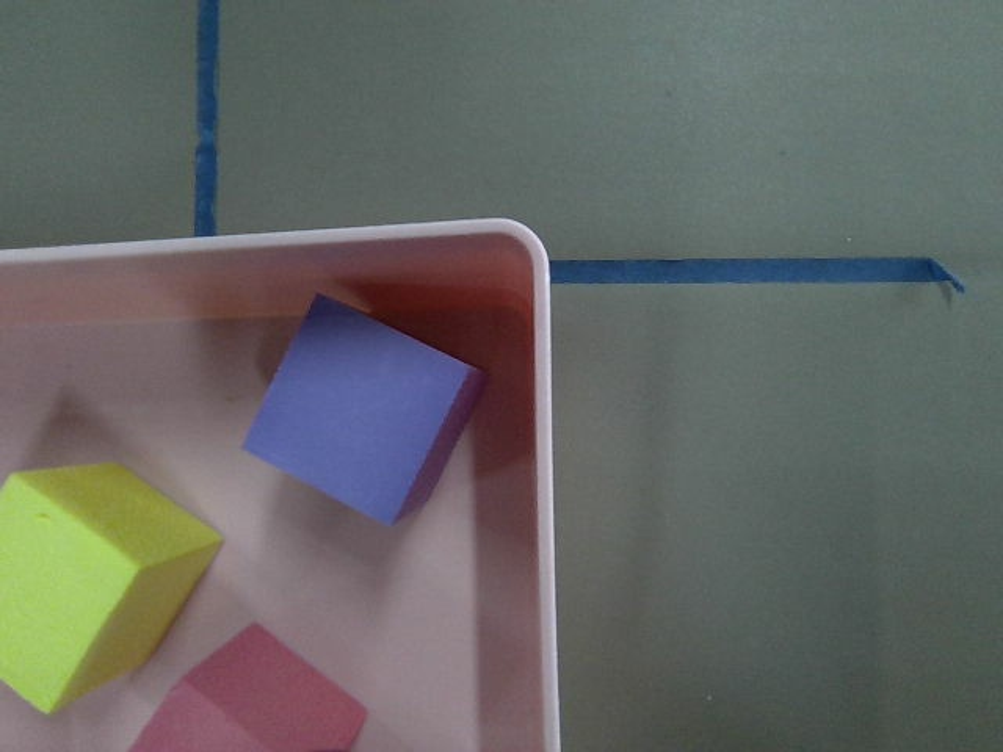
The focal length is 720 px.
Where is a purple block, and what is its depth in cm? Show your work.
Position in the image: (364, 414)
Endpoints: (324, 491), (403, 334)
Size in the image = sqrt((403 - 324)^2 + (491 - 334)^2) = 176 px
True size: about 6.1 cm
Depth = focal length * true size / size in the image = 720 * 6.1 / 176 = 25.0 cm
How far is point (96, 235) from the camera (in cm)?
32.8
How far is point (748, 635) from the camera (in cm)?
29.5
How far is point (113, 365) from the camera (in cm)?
32.2
